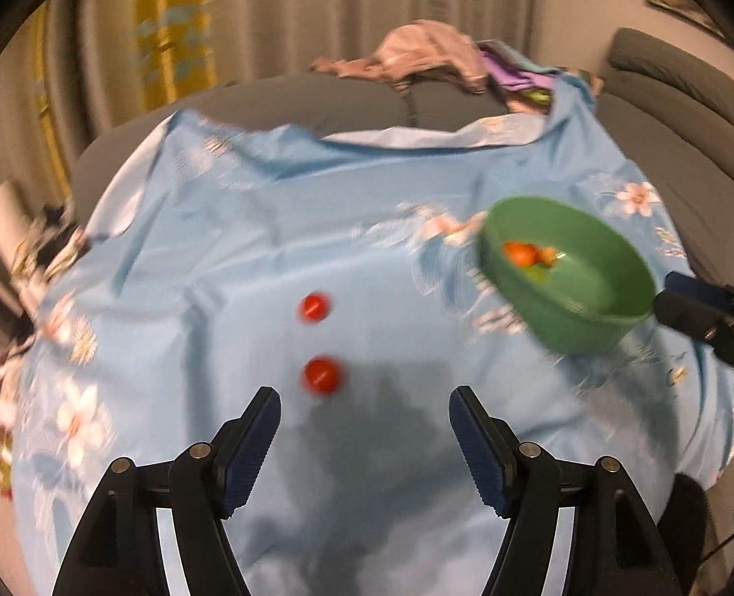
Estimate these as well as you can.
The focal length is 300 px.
Query: Between the green bowl at (x=589, y=319) and the surface at (x=138, y=183), how far is it (cm)?
Result: 68.0 cm.
Query: is the camera less than 10 cm away from the green bowl at (x=589, y=319)
Result: No.
Query: How much distance separates the camera from the blue cloth at (x=233, y=251) (cm)?
Result: 30.8 cm.
